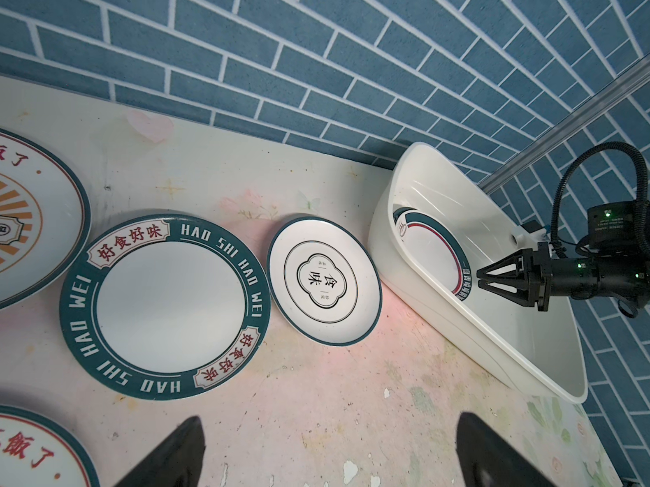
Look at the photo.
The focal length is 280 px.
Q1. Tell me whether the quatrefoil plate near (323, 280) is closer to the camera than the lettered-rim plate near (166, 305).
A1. no

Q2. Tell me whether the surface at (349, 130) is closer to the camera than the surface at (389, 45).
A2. no

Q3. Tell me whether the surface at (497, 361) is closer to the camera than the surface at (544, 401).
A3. yes

